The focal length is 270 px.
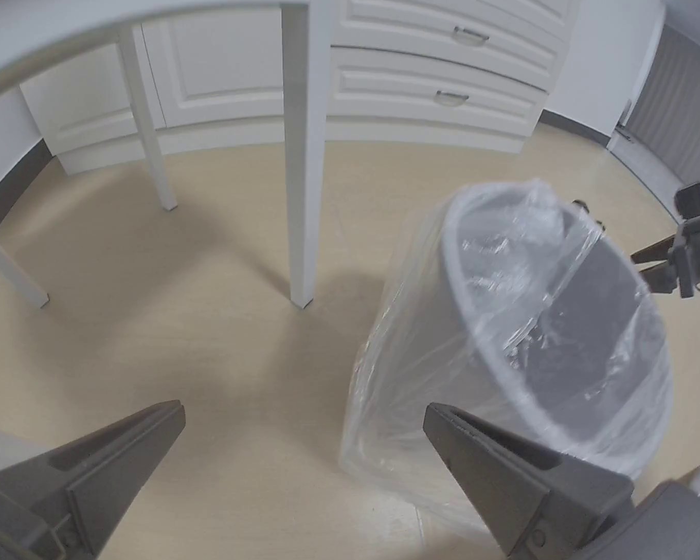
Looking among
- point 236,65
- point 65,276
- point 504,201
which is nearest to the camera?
point 504,201

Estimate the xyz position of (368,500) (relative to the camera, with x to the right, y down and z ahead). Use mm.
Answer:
(30, 250, 254)

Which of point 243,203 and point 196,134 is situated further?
point 196,134

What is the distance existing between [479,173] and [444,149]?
0.461ft

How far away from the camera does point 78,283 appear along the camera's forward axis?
332 mm

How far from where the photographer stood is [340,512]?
241mm

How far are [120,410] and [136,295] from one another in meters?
0.186

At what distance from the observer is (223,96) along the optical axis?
0.532 meters

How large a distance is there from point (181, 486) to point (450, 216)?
38.0 cm

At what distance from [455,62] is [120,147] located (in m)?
0.961

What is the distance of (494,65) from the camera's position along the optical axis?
599 mm

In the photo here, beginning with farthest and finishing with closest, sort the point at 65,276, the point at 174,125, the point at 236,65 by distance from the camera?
1. the point at 174,125
2. the point at 236,65
3. the point at 65,276

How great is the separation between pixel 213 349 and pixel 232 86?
612mm

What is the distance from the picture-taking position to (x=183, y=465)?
0.764 feet

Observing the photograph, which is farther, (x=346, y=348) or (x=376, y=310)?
(x=376, y=310)

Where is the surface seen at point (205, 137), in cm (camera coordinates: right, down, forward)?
(-38.4, -39.7, 60.7)

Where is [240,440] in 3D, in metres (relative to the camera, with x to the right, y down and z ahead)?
(-0.122, 0.191, 0.267)

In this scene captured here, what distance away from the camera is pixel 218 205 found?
50.0 centimetres

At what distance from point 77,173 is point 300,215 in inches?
34.02

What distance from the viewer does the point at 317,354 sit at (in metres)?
0.350

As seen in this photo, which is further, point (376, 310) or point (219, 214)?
point (219, 214)

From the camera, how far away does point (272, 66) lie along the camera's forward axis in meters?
0.509

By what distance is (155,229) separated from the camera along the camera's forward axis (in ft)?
1.430
